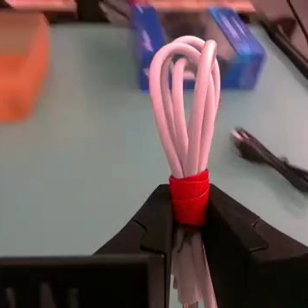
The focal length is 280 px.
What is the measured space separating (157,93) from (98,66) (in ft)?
1.333

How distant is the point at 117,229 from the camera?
271 mm

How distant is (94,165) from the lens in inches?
12.74

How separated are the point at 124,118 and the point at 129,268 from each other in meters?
0.352

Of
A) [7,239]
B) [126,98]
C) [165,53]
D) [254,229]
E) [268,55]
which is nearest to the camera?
[254,229]

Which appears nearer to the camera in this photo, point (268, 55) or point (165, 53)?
point (165, 53)

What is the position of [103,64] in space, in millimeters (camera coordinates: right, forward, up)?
(-85, 470, 150)

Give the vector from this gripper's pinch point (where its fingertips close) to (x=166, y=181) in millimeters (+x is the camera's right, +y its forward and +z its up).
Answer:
(-1, 204, -12)

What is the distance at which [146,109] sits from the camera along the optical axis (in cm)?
39.7

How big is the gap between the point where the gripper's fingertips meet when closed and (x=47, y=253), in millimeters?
195

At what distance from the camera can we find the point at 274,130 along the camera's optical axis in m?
0.376

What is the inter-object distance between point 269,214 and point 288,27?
47.1 centimetres

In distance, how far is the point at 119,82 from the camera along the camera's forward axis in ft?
1.435

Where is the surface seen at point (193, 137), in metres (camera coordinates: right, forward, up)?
(0.013, 0.089, 0.005)

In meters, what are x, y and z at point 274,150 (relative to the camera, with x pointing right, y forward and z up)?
(0.155, 0.351, 0.005)

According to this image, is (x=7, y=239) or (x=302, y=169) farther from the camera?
(x=302, y=169)

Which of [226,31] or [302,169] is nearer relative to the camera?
[302,169]

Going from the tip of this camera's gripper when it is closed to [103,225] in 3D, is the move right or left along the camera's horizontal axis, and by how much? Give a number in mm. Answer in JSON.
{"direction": "left", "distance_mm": 64}

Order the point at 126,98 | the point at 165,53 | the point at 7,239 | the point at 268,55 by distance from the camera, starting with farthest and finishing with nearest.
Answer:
the point at 268,55, the point at 126,98, the point at 7,239, the point at 165,53

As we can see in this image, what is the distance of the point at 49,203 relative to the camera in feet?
0.944

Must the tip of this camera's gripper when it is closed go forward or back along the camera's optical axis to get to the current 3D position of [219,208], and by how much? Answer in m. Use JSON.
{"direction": "back", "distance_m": 0.027}

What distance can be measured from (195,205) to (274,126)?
33.8 cm

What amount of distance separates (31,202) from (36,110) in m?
0.149

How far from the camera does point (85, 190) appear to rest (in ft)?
0.986

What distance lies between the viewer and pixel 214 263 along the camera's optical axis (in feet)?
0.275

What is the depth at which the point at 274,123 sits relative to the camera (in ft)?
1.268

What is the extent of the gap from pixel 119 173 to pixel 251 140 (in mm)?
165
